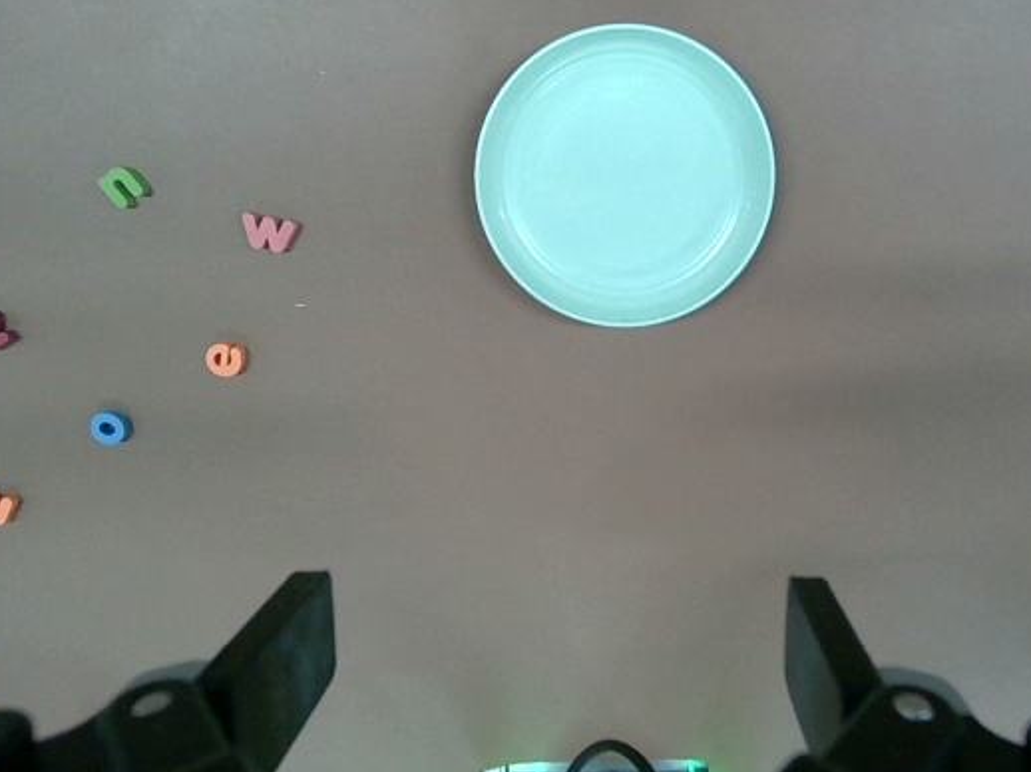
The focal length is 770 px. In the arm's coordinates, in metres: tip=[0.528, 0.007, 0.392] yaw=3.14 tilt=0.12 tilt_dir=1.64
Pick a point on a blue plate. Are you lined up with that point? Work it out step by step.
Blue plate: at (623, 152)
Going straight down, the gripper lands at: (592, 269)
Gap right in the image ~ 0.023 m
Gap up in the image ~ 0.080 m
Image right, in the arm's axes = (cos(yaw), sin(yaw)) = (cos(3.14), sin(3.14)) = (-1.000, 0.002)
Image up, in the arm's axes = (-sin(yaw), cos(yaw)) = (-0.002, -1.000)
Move = gap right * image right + gap up * image up = 0.023 * (-1.000, 0.002) + 0.080 * (-0.002, -1.000) = (-0.023, -0.080) m
Goal = tip + move = (0.528, 0.007) + (-0.023, -0.080) = (0.505, -0.073) m
Distance to move = sqrt((-0.023)**2 + (-0.080)**2) = 0.083 m
Lined up (within 0.02 m)? 0.083 >= 0.02, so no
